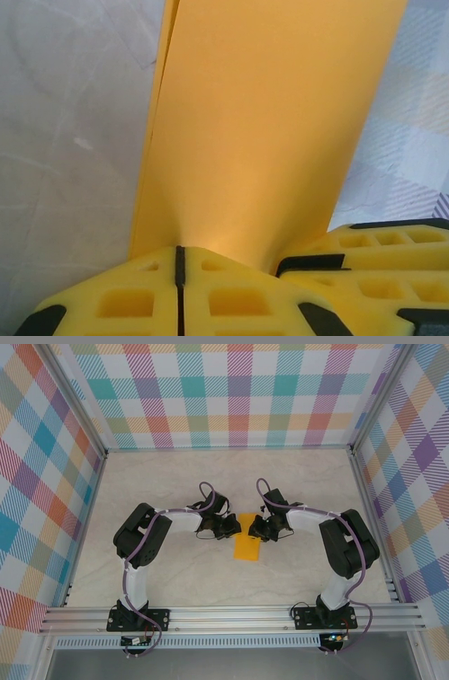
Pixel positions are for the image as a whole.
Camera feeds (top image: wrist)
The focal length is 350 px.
1. sideways + vertical offset from gripper axis to the paper located at 272,95
(A) left: 2.5 centimeters, down: 3.9 centimeters
(B) left: 2.5 centimeters, up: 3.9 centimeters
(C) right: 2.5 centimeters, down: 3.9 centimeters
(D) right: 2.5 centimeters, up: 3.9 centimeters
D
2. How far ahead along the tool axis is the paper located at 272,95 from the TCP? Measure in cm.
2.2 centimeters
